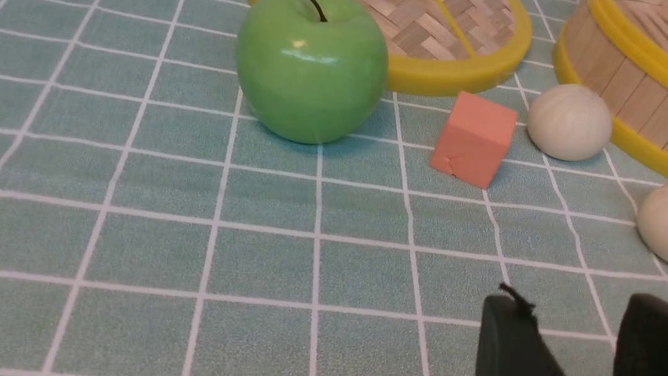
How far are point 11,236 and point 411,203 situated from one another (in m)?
0.186

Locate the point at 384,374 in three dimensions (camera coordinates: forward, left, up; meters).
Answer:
(0.234, -0.021, -0.076)

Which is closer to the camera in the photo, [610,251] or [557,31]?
[610,251]

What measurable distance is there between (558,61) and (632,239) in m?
0.168

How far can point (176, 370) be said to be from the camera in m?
0.216

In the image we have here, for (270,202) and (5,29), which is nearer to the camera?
(270,202)

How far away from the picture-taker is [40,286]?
0.745ft

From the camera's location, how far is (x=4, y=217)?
0.246 metres

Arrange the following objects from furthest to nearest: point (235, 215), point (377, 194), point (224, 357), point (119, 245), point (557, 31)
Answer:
point (557, 31)
point (377, 194)
point (235, 215)
point (119, 245)
point (224, 357)

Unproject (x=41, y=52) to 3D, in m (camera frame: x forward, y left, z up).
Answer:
(0.326, 0.162, 0.075)

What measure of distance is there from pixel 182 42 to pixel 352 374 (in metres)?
0.236

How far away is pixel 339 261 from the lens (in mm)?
268

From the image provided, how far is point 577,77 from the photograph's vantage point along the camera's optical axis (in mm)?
412

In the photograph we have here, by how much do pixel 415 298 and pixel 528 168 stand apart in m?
0.137

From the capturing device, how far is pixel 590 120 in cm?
34.3

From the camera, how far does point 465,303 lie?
0.268 m

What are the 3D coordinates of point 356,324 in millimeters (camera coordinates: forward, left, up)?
(246, -10, -59)

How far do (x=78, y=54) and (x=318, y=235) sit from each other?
17.8 centimetres

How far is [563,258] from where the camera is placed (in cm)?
30.4

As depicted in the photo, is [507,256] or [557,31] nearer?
[507,256]

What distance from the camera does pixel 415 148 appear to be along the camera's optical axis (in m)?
0.340

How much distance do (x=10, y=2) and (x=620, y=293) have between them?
1.265 feet

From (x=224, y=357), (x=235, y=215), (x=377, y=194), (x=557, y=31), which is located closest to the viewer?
(x=224, y=357)
